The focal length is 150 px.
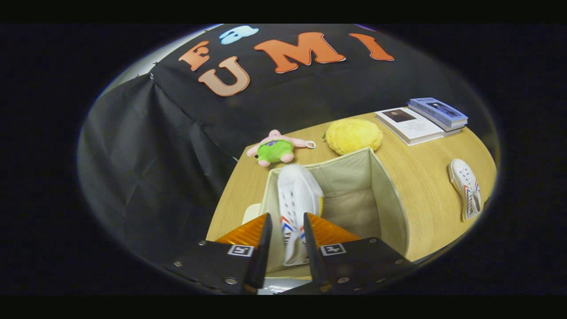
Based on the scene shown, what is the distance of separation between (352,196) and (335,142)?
0.629 feet

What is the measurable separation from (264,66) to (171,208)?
999 mm

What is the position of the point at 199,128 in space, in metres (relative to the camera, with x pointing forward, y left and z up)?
(0.848, 0.611, 0.293)

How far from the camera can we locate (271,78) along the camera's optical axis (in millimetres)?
627

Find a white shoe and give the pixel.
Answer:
(296,199)

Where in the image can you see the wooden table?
[425,177]

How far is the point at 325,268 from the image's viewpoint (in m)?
0.051

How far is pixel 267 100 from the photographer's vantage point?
0.733 m

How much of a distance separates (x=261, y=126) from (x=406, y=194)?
2.774 ft

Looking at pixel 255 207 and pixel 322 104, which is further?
pixel 322 104

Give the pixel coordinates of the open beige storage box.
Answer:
[390, 195]

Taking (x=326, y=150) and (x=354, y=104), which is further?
(x=354, y=104)

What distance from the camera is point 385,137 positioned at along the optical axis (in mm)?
426

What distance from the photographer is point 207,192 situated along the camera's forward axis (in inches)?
34.10

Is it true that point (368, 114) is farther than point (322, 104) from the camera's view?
No

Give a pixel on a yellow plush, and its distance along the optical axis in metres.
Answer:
[353, 135], 0.366 metres

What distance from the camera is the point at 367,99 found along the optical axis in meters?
0.618

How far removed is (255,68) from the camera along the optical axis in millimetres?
587

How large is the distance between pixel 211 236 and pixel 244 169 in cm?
40.1

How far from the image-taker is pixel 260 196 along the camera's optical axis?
495mm

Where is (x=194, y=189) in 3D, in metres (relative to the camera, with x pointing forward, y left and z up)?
(0.782, 0.593, -0.176)
